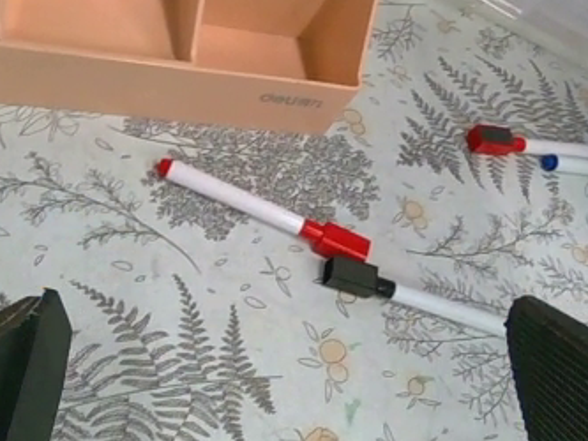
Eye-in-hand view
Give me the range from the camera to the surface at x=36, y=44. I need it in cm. 30.4 centimetres.
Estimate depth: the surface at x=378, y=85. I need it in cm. 42.5 centimetres.
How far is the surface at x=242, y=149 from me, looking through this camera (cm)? 37.2 centimetres.
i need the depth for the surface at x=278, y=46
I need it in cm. 40.7 centimetres.
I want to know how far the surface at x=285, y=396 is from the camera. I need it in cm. 32.3 centimetres.
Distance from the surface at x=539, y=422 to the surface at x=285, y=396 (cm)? 20.3 centimetres.
